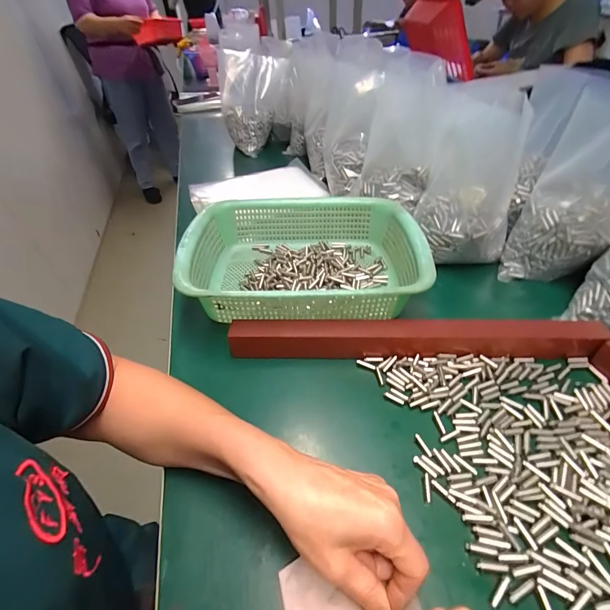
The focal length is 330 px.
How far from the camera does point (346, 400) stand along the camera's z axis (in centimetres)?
35.3

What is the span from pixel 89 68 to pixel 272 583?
2.404 meters

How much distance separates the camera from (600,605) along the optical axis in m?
0.225

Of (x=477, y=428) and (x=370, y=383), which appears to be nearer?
(x=477, y=428)

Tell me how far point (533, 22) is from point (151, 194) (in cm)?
220.6

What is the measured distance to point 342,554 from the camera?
8.39 inches

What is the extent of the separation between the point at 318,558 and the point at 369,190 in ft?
1.522

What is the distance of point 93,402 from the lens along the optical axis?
28.1 cm

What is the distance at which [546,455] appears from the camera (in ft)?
0.963

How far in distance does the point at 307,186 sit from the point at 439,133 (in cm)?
31.1

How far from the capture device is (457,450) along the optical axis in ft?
0.990

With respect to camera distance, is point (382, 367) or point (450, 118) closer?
point (382, 367)

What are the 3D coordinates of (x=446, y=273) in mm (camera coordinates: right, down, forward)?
(209, -48, 489)

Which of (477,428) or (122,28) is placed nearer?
(477,428)

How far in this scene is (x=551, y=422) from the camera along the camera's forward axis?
31.3cm

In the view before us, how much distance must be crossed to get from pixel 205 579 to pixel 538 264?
19.55 inches

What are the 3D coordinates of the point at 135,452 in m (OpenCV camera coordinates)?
(-0.146, 0.126, 0.295)

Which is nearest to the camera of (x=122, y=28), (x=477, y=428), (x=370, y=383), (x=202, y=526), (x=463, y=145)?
(x=202, y=526)

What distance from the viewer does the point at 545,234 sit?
0.421 metres

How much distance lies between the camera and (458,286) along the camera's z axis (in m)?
0.488

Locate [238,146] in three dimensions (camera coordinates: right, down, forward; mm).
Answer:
(-172, -415, 852)

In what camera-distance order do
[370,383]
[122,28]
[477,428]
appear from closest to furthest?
[477,428]
[370,383]
[122,28]

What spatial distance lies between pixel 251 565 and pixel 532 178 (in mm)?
558
